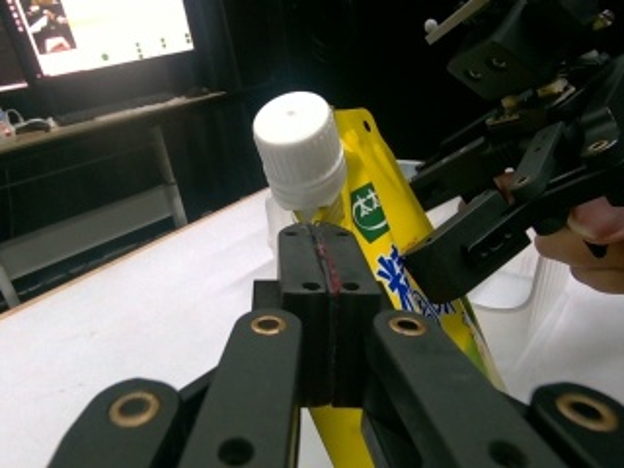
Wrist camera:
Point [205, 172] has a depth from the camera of 1.9 metres.
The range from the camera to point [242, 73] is 1.6 metres.
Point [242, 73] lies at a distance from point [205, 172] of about 0.5 metres.
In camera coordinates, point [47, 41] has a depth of 1.3 metres.
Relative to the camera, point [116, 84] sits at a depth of 1.5 metres.
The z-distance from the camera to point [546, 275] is 0.3 metres.
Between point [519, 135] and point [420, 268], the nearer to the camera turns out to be point [420, 268].
